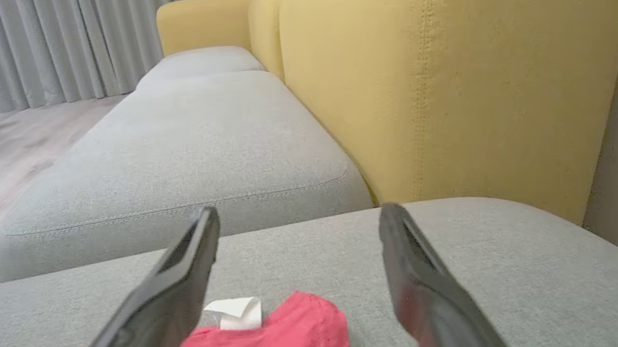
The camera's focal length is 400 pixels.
Is the point at (147, 319) nearer than 1.3 inches to the camera or not?
No
please estimate depth for the point at (2, 165)
Answer in inches. Round it.
~73 inches
What depth does the camera see the point at (545, 98) at? Answer in inches. Round it.
~20 inches
